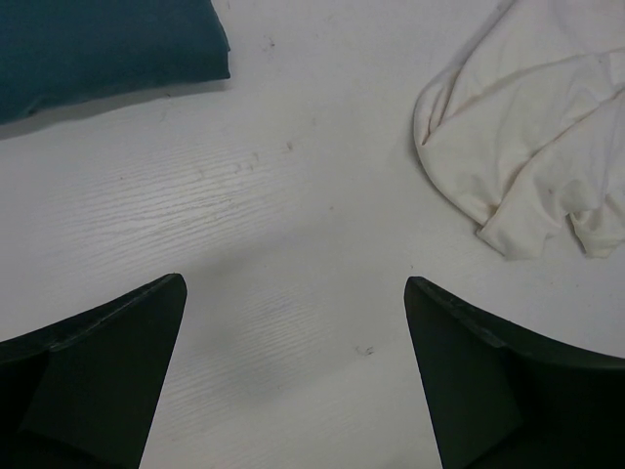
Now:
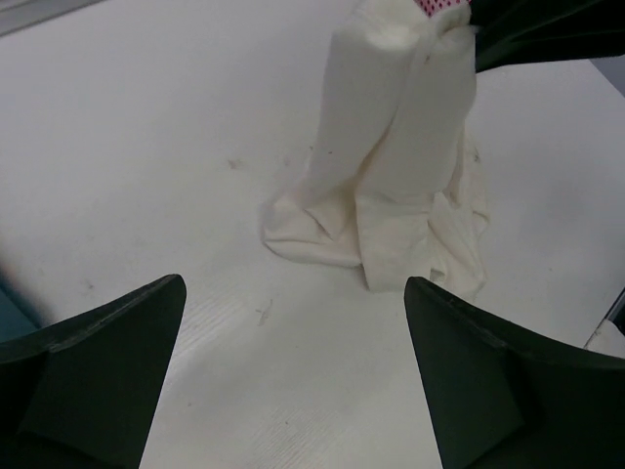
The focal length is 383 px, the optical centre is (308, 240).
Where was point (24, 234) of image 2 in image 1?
out of view
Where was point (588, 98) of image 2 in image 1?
out of view
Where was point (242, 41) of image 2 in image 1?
out of view
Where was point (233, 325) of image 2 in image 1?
[399, 151]
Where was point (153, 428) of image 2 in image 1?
[296, 213]
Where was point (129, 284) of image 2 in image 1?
[315, 59]
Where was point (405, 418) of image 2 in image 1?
[516, 314]
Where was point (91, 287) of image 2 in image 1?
[278, 44]
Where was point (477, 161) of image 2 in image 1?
out of view
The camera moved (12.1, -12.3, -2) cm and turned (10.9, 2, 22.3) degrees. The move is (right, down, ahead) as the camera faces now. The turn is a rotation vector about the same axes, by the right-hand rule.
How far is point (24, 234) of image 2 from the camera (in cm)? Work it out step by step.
Same point in image 1: out of view, so can't triangulate
Depth ≈ 35.5 cm
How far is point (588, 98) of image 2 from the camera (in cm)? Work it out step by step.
Same point in image 1: out of view, so can't triangulate
Depth ≈ 60.8 cm
